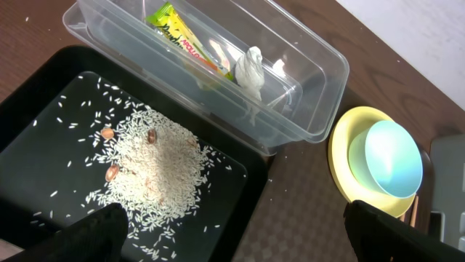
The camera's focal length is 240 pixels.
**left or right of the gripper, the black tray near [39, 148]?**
Left, I think.

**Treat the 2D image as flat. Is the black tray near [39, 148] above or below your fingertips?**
The black tray near [39, 148] appears above the fingertips in the 2D image.

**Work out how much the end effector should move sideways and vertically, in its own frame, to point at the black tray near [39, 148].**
It's 20.7 cm to the left and 5.3 cm down in the gripper's frame.

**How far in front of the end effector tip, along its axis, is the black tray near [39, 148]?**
14.4 cm or so.

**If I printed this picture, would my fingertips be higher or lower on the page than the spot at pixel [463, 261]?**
The fingertips are higher in the picture.

